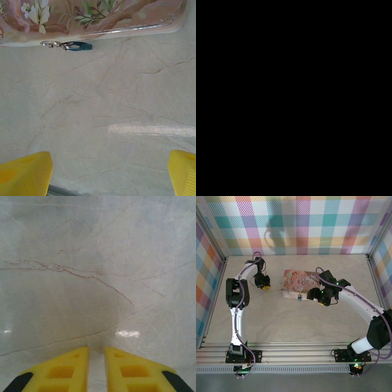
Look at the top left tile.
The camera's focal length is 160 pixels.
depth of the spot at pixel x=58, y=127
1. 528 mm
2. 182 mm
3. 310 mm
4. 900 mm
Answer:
3. 310 mm
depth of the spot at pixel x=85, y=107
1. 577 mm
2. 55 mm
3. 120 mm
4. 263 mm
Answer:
4. 263 mm
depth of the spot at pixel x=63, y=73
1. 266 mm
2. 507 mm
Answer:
1. 266 mm
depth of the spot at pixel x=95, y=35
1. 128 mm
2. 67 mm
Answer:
1. 128 mm
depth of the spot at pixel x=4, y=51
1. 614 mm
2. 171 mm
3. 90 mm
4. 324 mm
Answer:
4. 324 mm
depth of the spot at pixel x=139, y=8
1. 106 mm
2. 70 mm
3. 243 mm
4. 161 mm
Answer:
1. 106 mm
